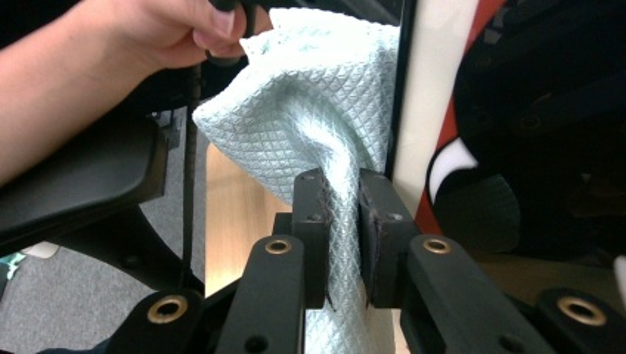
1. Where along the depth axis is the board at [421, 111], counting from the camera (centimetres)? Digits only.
10.4
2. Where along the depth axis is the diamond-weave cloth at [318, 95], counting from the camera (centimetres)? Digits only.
9.1
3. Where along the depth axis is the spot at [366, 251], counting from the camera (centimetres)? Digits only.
8.1
